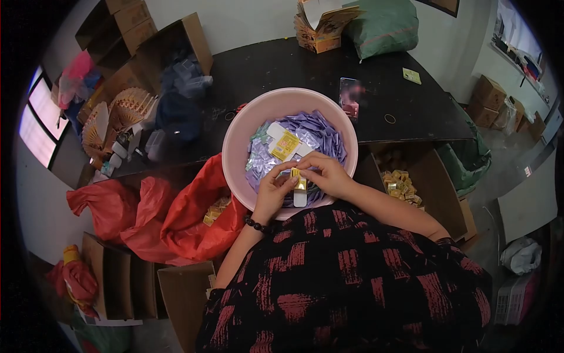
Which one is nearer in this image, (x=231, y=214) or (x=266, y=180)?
(x=266, y=180)

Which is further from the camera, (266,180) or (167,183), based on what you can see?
(167,183)

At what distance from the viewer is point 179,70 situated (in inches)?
29.05

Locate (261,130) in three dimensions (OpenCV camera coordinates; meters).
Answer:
(-0.104, -0.143, 0.559)

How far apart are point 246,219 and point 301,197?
149 mm

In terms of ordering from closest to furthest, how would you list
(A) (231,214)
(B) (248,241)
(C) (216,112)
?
(B) (248,241) < (A) (231,214) < (C) (216,112)

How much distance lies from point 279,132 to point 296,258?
0.388m

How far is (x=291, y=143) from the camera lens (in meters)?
0.519

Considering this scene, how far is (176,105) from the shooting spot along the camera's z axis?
618 millimetres

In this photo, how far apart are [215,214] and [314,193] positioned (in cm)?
41.7

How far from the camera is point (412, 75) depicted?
707 mm

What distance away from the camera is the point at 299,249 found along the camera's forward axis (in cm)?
25.4

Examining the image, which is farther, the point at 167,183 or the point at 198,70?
the point at 198,70

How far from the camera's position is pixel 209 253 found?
48.6cm

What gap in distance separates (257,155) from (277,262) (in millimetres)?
362

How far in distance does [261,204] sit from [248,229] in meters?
0.061

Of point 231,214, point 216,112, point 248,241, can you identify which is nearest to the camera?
point 248,241

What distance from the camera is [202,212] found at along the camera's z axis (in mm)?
652

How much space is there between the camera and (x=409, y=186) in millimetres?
813

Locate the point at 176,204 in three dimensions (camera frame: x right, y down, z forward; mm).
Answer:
(-424, 103, 543)

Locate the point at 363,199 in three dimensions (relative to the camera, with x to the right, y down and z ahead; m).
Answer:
(0.139, 0.047, 0.341)

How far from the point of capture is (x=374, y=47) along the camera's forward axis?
70.3 centimetres

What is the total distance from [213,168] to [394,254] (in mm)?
547
